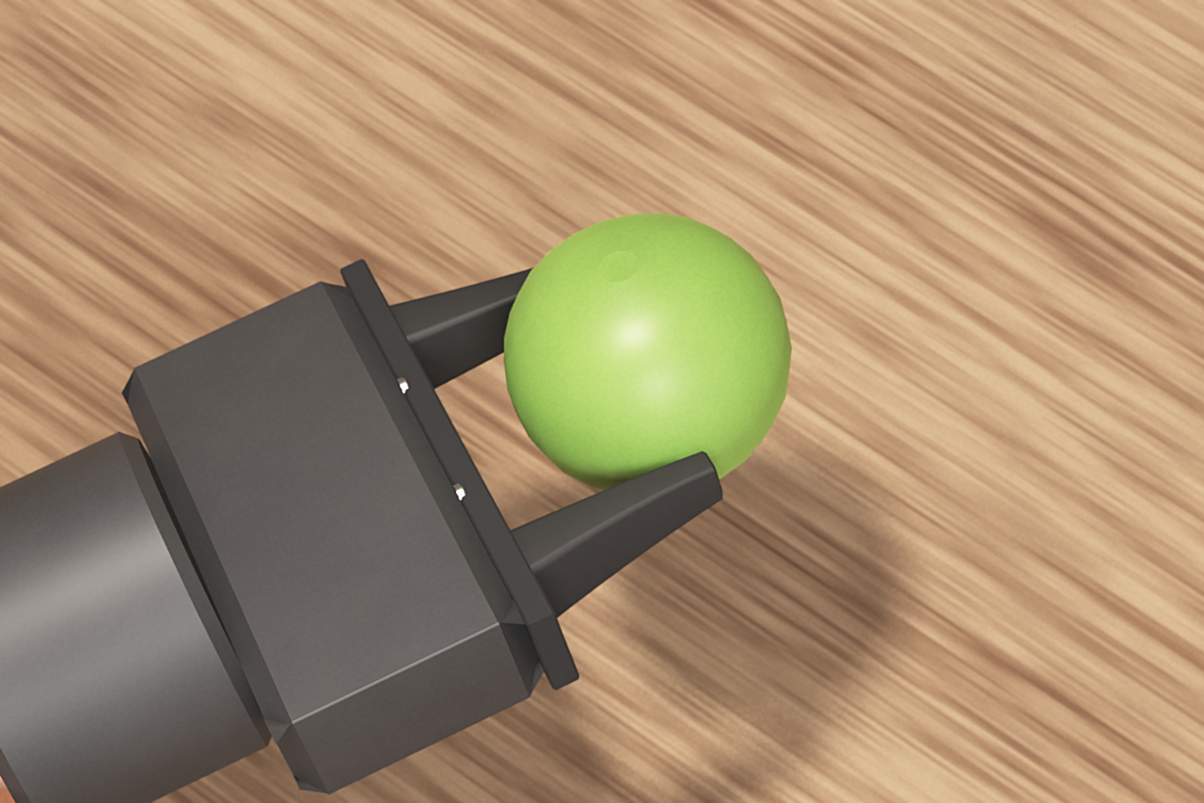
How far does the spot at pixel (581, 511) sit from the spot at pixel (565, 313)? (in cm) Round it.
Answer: 4 cm
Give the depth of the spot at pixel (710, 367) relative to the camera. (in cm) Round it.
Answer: 64 cm
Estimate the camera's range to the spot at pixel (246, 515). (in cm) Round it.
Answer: 65 cm
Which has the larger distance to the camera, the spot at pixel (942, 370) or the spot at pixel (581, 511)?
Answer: the spot at pixel (942, 370)
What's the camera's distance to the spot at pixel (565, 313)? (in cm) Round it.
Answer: 65 cm
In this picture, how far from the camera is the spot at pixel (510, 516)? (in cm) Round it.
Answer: 78 cm
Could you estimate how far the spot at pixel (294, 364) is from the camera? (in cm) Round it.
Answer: 68 cm
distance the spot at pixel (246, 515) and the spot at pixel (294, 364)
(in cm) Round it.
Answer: 4 cm
